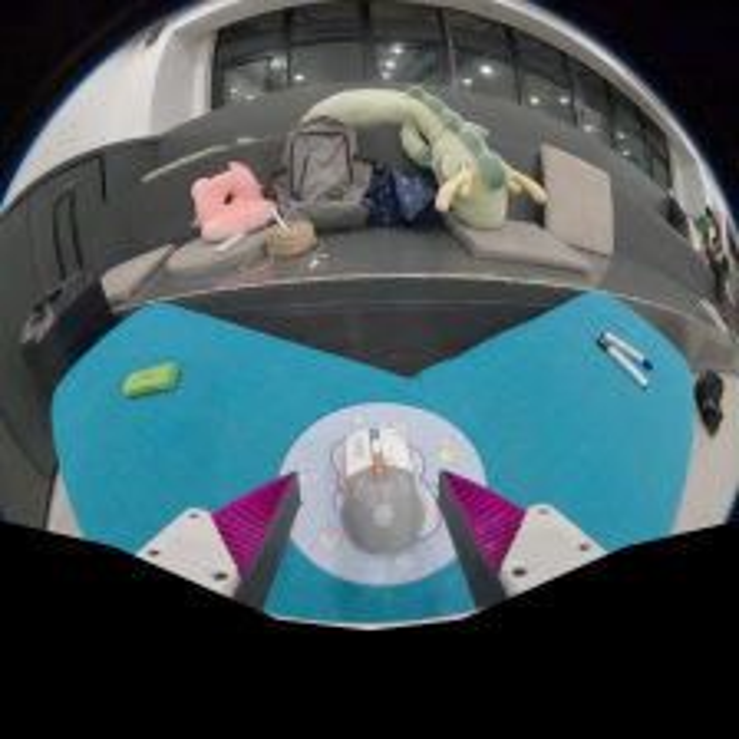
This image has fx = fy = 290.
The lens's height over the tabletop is 258 mm.
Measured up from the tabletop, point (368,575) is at 0 mm.
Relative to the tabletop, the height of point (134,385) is 23 mm.
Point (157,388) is 15 mm above the tabletop.
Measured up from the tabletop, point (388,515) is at 39 mm.
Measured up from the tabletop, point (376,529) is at 34 mm.
